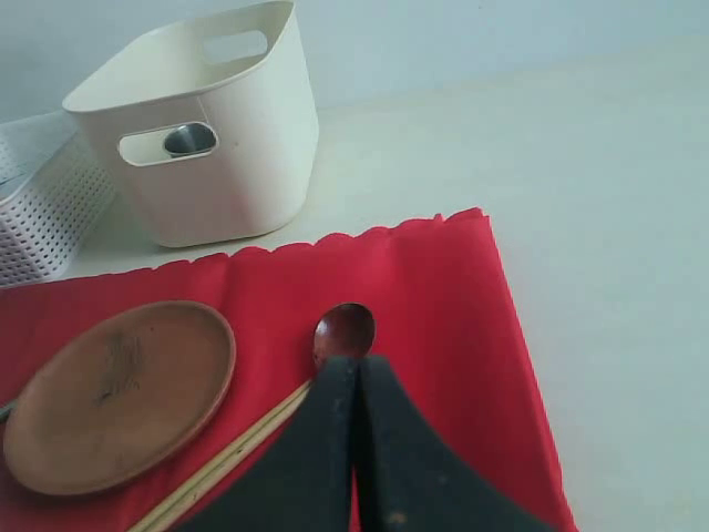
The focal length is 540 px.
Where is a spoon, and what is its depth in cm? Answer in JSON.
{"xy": [346, 329], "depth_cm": 35.7}
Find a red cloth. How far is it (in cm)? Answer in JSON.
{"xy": [429, 277], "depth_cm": 38.3}
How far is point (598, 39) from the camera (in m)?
0.63
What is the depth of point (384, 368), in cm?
10.7
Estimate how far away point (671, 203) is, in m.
0.40
